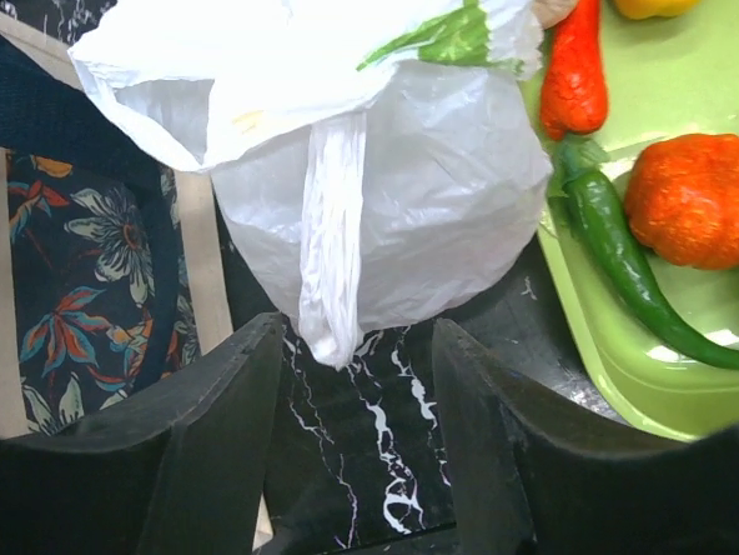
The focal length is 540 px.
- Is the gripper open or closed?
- The gripper is open, with a gap between its fingers.
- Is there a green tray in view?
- Yes, there is a light green tray on the right.
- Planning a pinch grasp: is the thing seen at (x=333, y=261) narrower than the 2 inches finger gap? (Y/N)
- Y
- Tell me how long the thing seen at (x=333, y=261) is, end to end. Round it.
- 3 inches
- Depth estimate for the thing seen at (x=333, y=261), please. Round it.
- 7 inches
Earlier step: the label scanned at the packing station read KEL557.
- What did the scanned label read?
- KEL557
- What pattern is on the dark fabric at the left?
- It has a floral pattern with flowers and leaves.
